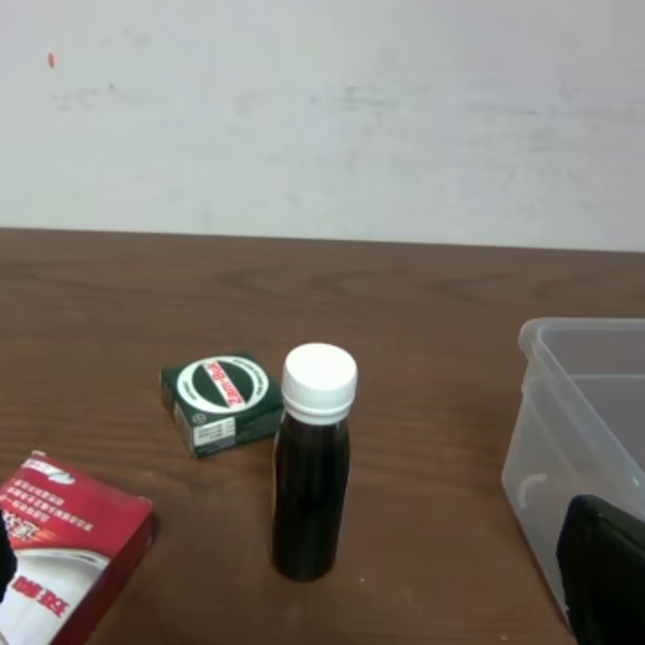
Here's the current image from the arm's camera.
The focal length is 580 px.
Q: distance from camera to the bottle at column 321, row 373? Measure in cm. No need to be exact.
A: Looks like 23 centimetres.
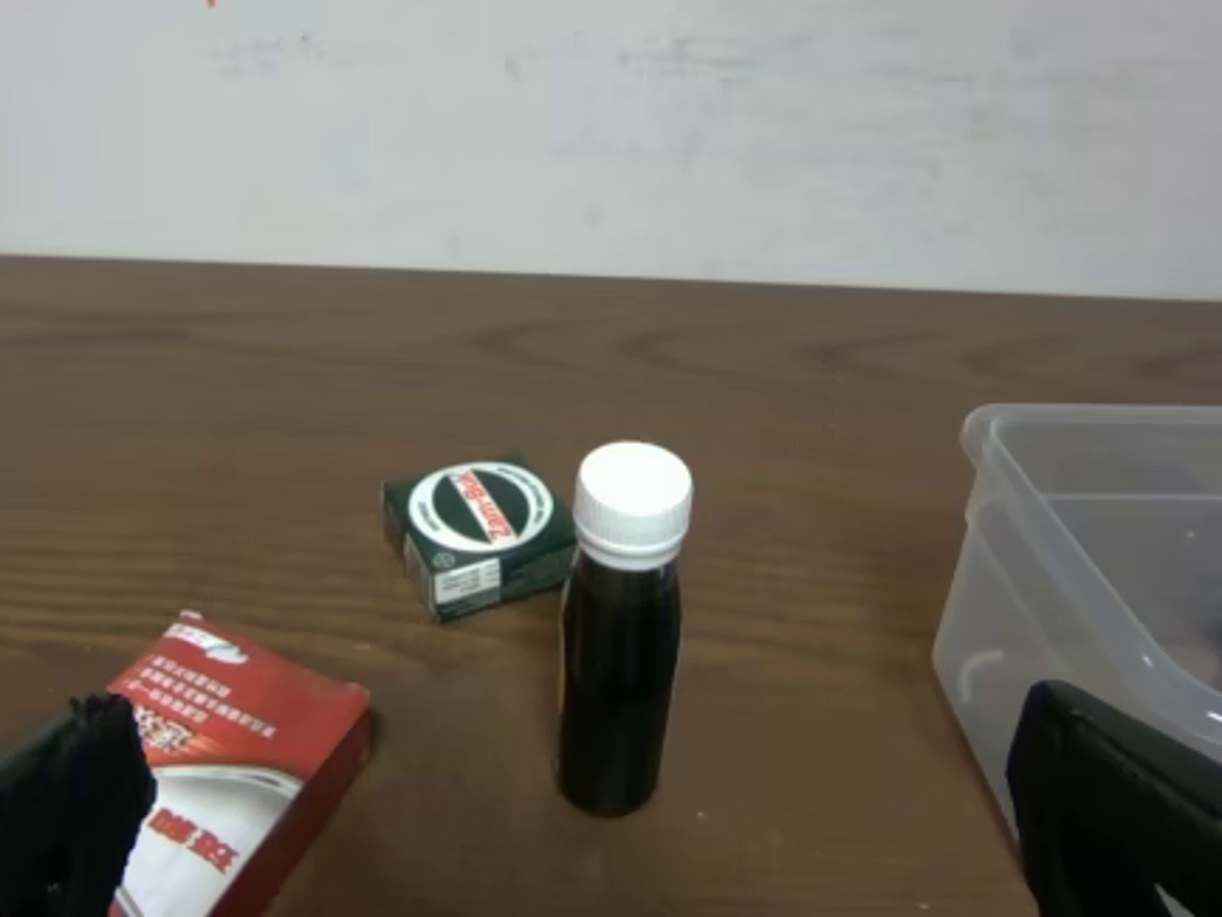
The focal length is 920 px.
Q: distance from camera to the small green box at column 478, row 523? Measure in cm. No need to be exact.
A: Looks like 35 centimetres.
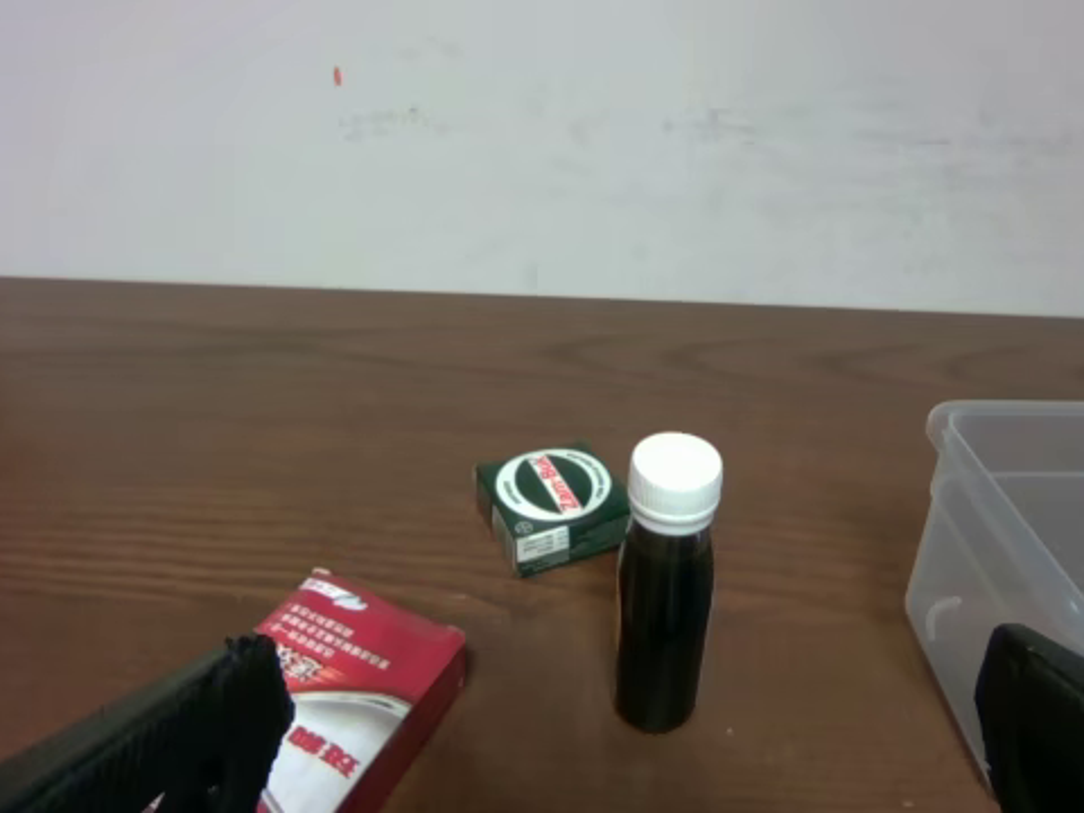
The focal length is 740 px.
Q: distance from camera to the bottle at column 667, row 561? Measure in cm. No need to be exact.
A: Looks like 24 centimetres.
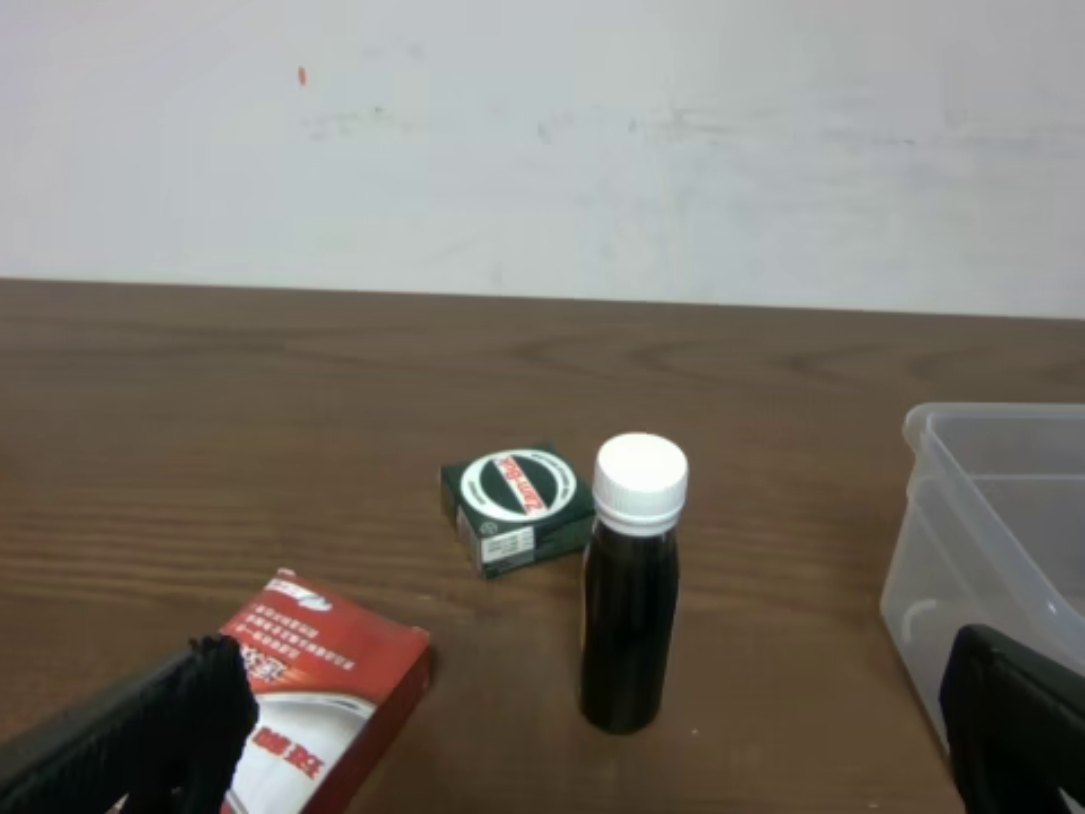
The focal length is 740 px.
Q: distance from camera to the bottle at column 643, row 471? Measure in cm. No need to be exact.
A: Looks like 23 centimetres.
